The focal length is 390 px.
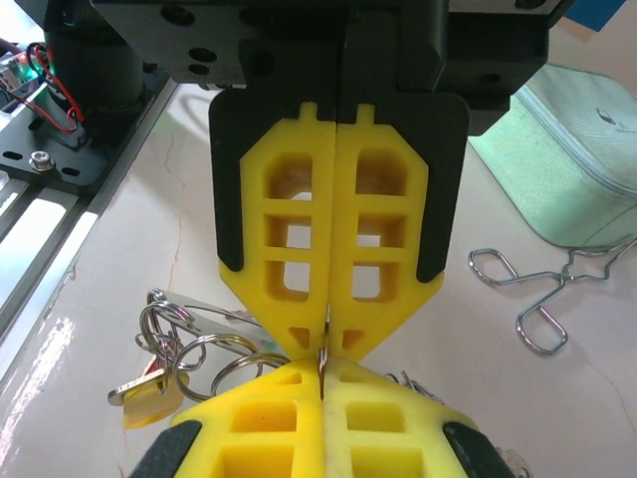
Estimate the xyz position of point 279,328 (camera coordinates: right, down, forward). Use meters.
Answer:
(-0.009, 0.021, 0.091)

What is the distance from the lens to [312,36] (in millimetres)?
79

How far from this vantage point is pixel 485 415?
25.9 cm

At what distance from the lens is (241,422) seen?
0.227ft

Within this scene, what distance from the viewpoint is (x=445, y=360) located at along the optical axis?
0.902 ft

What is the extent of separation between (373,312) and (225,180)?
44mm

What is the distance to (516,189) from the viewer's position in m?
0.425

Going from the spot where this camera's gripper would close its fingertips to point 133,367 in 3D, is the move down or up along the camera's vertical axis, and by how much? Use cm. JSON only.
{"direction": "down", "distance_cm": 3.5}

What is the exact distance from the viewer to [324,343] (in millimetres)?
92

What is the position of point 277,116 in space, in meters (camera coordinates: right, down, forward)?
(-0.008, -0.025, 0.079)

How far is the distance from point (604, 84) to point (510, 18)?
1.876 feet

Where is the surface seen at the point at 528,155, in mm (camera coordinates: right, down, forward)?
(223, -88, 409)

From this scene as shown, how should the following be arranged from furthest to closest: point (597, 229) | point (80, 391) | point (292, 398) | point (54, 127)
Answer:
point (597, 229)
point (54, 127)
point (80, 391)
point (292, 398)

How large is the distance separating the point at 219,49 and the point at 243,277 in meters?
0.053

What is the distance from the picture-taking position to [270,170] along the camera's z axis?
0.084 m

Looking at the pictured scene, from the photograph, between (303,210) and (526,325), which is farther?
(526,325)

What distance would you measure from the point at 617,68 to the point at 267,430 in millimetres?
716

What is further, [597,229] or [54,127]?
[597,229]

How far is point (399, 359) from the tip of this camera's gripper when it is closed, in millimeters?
185

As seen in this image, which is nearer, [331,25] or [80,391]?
[331,25]

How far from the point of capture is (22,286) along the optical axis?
213mm

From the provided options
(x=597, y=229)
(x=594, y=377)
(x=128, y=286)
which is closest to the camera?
(x=128, y=286)

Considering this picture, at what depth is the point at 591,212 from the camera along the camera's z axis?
373 mm

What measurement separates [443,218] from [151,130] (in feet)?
0.975

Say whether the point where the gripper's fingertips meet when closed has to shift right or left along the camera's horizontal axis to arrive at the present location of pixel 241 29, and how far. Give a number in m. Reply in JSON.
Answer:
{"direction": "left", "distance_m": 0.017}

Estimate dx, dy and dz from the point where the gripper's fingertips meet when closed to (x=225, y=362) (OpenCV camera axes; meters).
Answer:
(-0.054, 0.037, 0.130)

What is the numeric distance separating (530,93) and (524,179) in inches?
3.53
